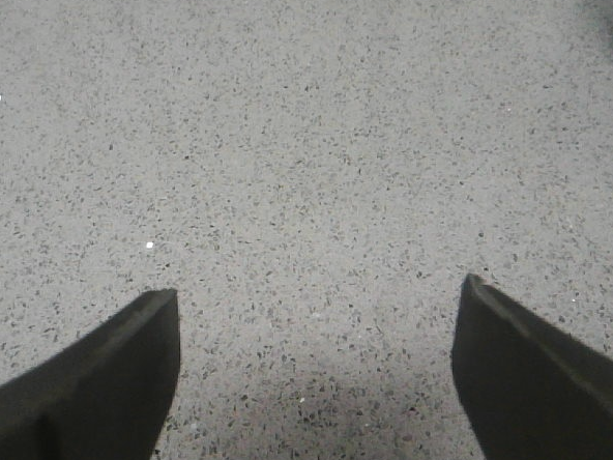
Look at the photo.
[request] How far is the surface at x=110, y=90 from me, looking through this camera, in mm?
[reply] Approximately 336mm.
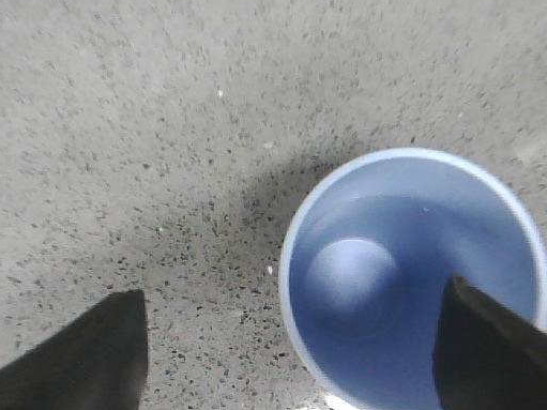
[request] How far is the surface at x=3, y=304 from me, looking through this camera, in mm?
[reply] Approximately 240mm.
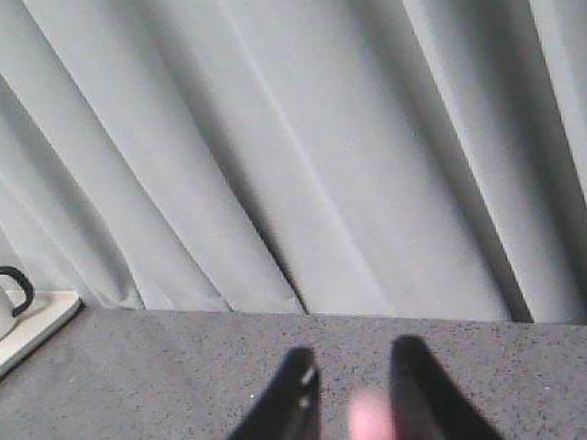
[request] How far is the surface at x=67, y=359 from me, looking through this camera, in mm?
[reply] Approximately 786mm.
